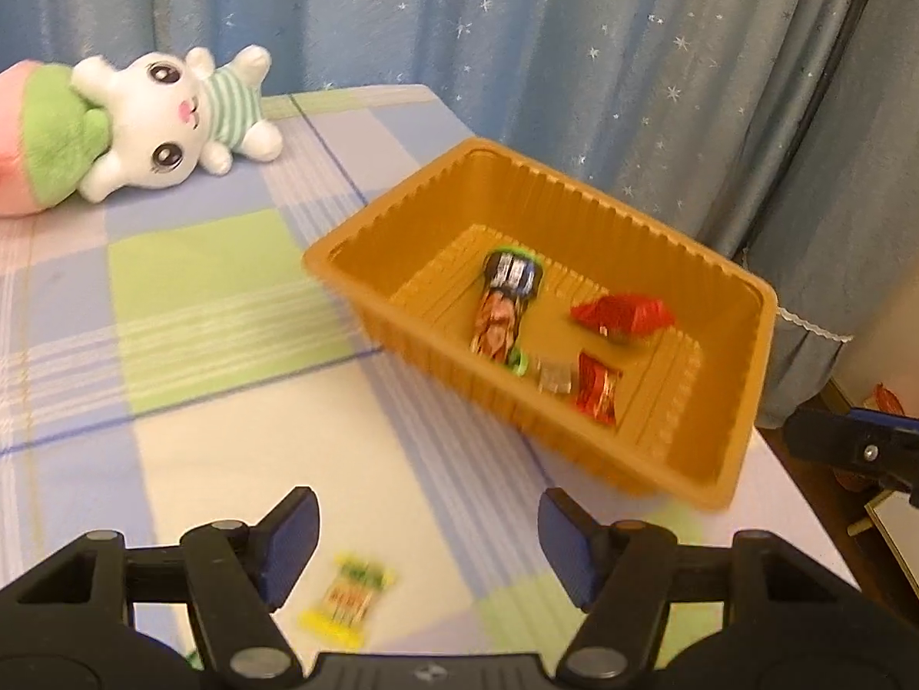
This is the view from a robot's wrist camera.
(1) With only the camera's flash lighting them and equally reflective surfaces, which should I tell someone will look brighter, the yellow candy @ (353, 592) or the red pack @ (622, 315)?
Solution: the yellow candy
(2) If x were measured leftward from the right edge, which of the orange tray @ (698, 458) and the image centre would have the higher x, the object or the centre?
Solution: the centre
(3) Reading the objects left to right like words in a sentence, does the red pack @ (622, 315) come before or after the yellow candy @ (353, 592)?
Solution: after
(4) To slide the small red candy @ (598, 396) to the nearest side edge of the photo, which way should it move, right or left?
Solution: right
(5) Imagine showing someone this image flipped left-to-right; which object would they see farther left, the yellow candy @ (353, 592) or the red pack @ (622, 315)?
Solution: the red pack
